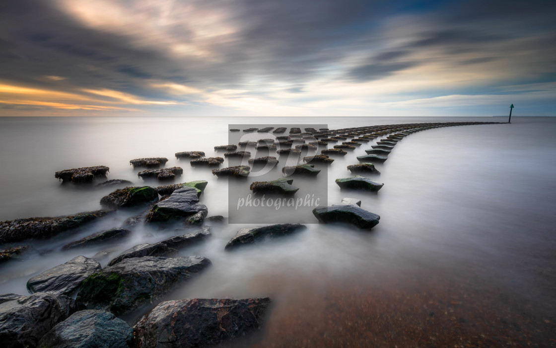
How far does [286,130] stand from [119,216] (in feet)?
61.7

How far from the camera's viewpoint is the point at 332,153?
8.49m

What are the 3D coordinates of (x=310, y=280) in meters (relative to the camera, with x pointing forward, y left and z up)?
(2.10, -0.30, -0.98)

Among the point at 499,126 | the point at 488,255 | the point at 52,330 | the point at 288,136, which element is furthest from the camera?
the point at 499,126

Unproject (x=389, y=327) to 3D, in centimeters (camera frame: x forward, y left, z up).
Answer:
(160, -79, -109)

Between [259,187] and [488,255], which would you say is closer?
[488,255]

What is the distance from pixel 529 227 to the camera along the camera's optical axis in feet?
9.64

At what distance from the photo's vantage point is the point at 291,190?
415 centimetres

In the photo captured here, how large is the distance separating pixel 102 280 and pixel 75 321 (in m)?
0.41

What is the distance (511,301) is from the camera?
1.76 m

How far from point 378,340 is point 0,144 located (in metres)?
20.3

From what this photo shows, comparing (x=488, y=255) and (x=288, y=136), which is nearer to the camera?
(x=488, y=255)

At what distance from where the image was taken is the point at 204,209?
3.46 m

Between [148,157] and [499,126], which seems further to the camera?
[499,126]

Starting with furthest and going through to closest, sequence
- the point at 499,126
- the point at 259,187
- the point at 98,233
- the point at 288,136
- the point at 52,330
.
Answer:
the point at 499,126 > the point at 288,136 > the point at 259,187 > the point at 98,233 > the point at 52,330

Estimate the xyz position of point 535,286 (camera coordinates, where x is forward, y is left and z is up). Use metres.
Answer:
(1.90, -2.17, -0.94)

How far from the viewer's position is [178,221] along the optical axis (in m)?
3.24

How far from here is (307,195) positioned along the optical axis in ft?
14.3

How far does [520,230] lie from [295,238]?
9.35 ft

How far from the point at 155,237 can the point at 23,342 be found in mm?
1566

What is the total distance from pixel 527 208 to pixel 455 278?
2.83 m

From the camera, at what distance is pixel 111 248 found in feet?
8.77

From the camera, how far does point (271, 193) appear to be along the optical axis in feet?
14.1
